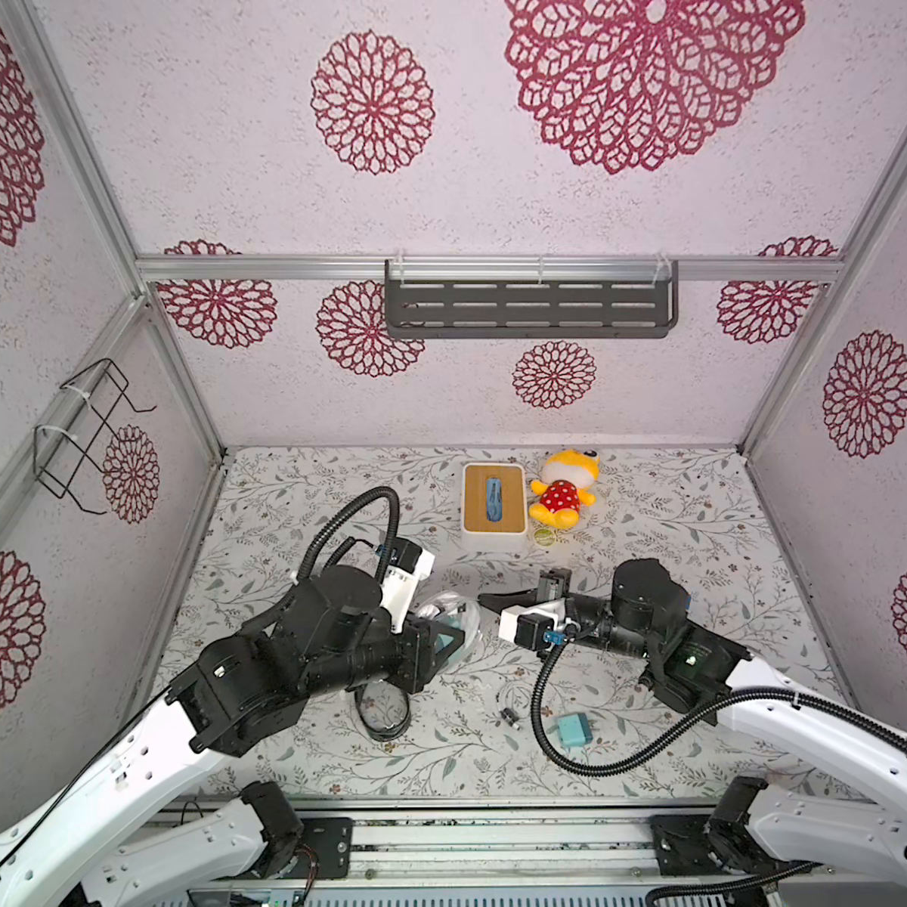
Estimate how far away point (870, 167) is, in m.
0.847
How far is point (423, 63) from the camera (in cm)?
74.7
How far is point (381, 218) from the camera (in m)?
0.900
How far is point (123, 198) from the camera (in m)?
0.873
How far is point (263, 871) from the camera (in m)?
0.662
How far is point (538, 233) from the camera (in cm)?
92.0
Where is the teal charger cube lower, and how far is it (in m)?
(574, 729), 0.844 m
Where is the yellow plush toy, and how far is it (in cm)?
(559, 490), 108.3 cm
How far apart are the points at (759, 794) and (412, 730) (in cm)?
46.9
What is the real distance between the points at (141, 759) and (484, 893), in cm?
51.7
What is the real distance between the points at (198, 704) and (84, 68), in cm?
84.9
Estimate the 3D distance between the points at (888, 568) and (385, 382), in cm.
94.2
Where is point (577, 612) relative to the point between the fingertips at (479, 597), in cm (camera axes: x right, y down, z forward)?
10.5, 0.6, -6.2
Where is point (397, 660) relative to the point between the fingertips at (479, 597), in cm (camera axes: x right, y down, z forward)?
-8.6, 4.3, -12.0
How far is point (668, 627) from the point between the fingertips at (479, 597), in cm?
22.2
